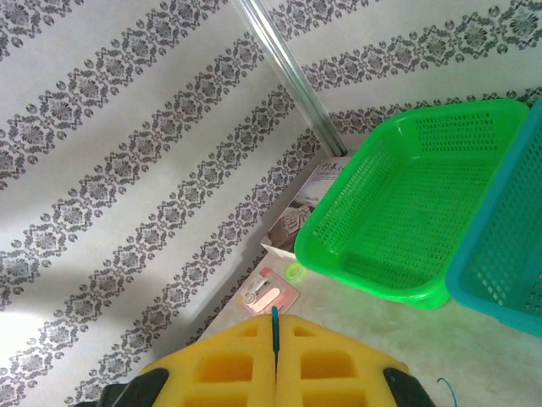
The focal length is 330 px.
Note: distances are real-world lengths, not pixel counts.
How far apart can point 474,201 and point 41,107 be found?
715 mm

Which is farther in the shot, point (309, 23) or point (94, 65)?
point (309, 23)

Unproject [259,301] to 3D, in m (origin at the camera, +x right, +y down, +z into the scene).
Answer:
(-0.022, 0.177, 0.627)

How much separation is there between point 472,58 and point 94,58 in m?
0.619

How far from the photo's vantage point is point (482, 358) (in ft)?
1.256

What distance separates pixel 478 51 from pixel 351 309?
1.440 ft

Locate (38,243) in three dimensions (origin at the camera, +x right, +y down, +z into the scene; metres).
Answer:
(-0.399, 0.063, 0.566)

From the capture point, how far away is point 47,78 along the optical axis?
1.761 feet

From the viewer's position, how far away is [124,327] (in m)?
0.672

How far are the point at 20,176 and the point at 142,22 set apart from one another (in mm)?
342

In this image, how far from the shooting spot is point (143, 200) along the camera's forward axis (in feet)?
2.148

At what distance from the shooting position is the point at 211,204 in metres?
0.738

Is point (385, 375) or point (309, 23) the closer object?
point (385, 375)

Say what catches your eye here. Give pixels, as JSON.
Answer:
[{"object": "blue cable", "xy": [274, 320]}]

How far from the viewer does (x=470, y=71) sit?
1.726ft

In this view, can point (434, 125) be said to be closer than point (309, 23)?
Yes

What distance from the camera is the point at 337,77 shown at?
0.720 m

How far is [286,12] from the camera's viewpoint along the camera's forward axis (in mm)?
669
